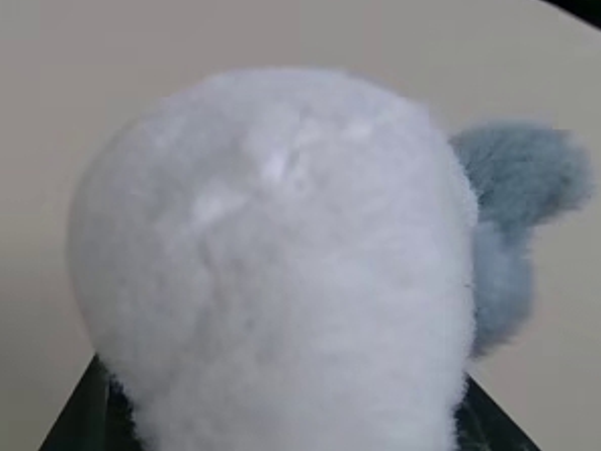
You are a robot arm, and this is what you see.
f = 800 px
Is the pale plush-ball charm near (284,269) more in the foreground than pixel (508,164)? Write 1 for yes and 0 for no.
1

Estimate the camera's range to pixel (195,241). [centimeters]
about 6.7 centimeters

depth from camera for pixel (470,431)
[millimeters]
about 70 millimeters

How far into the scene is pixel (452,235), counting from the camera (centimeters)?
about 7.4 centimeters

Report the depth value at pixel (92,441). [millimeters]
about 65 millimeters

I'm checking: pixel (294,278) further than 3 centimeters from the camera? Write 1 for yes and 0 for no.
1

